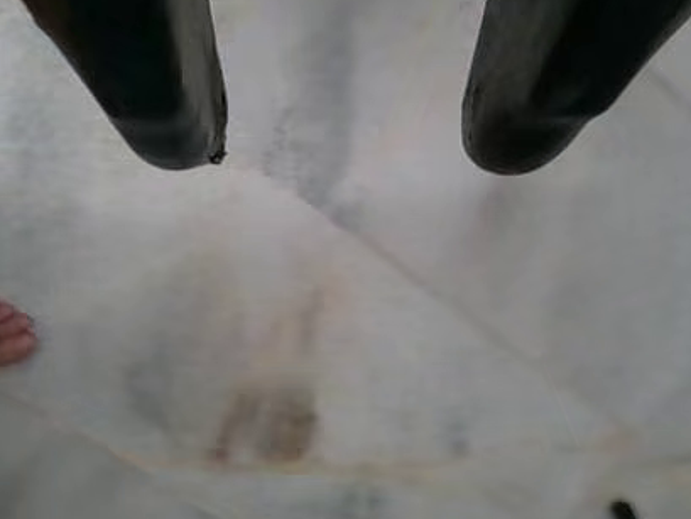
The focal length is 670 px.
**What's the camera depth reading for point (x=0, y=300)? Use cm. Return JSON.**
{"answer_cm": 64.7}

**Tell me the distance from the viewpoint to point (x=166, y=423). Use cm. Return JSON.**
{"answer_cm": 69.7}

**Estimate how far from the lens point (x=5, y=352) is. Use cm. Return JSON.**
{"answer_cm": 64.1}

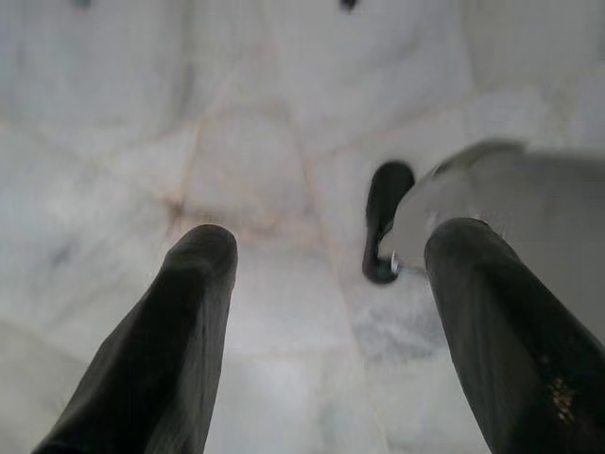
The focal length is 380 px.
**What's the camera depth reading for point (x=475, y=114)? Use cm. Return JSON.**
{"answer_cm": 56.0}

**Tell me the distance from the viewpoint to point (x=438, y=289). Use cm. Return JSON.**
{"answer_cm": 9.9}

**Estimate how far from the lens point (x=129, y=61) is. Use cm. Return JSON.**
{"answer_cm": 56.9}

